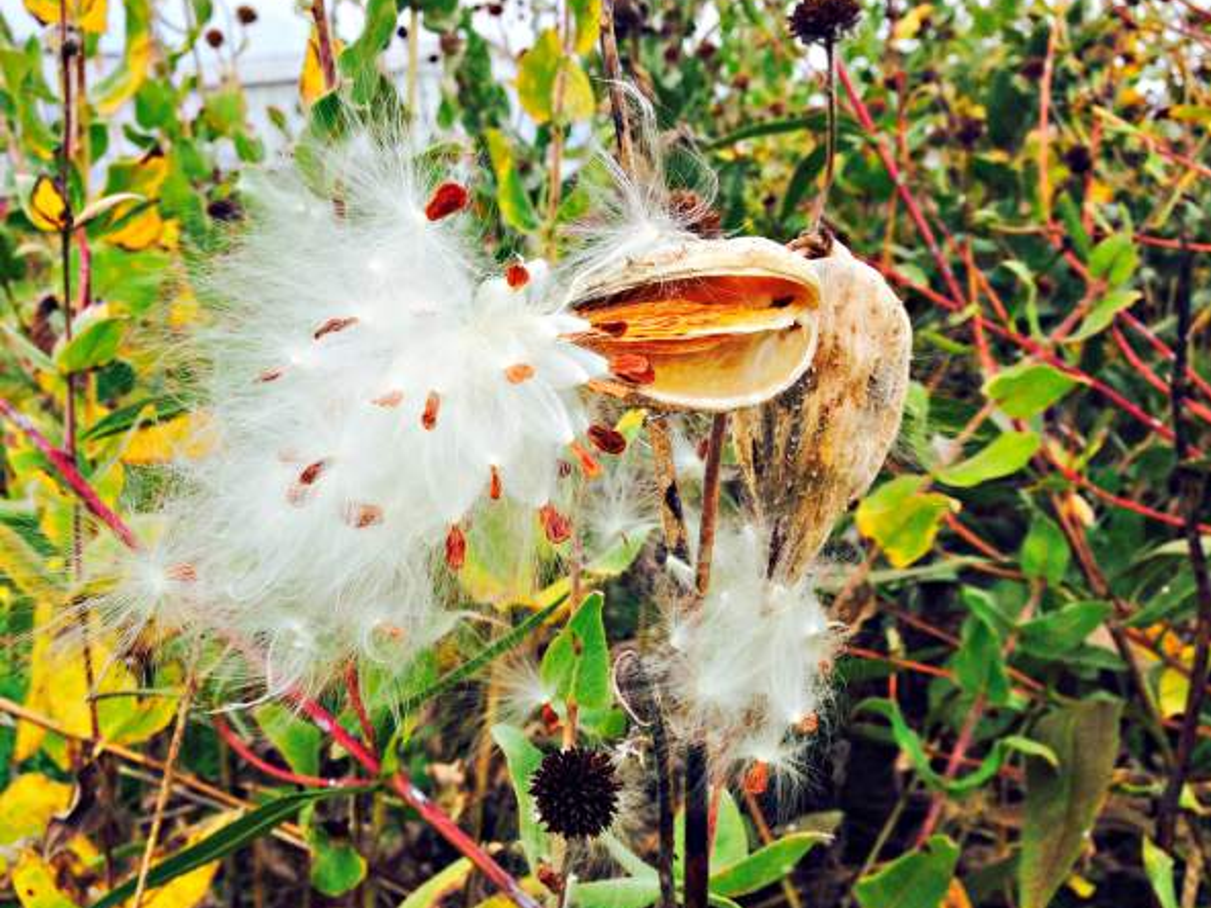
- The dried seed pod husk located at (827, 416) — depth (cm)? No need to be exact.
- 49 centimeters
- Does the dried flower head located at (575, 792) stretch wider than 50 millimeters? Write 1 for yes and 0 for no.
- 0
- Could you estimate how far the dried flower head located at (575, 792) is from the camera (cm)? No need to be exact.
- 52 centimeters
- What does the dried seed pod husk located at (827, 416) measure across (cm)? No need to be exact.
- 4 centimeters
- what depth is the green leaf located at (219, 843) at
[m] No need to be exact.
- 0.55 meters
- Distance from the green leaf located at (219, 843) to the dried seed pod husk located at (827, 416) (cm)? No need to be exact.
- 21 centimeters
